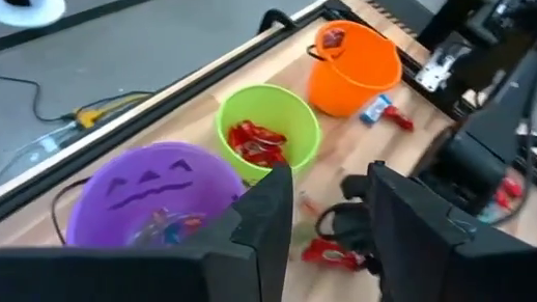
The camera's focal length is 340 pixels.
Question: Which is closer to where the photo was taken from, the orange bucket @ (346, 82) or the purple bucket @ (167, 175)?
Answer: The purple bucket is in front.

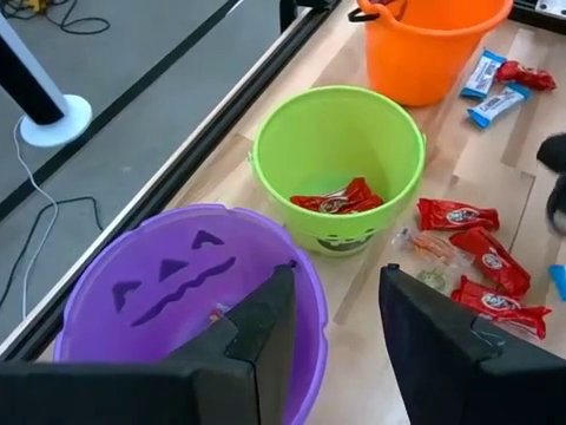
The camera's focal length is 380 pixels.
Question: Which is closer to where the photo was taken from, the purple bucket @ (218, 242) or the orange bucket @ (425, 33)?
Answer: The purple bucket is in front.

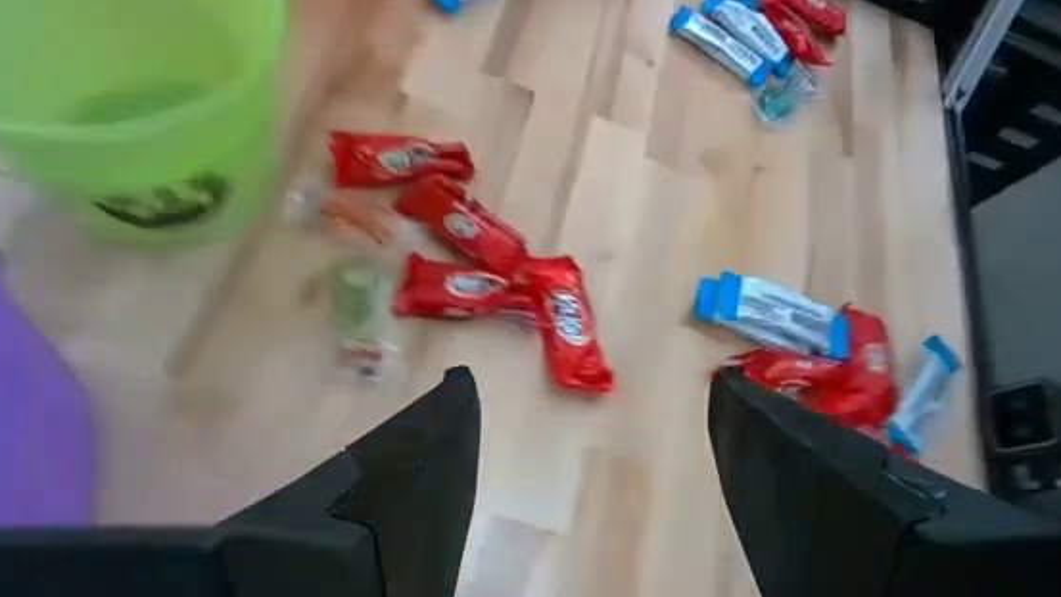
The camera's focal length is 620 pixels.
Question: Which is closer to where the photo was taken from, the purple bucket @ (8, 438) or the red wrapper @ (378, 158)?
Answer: The purple bucket is in front.

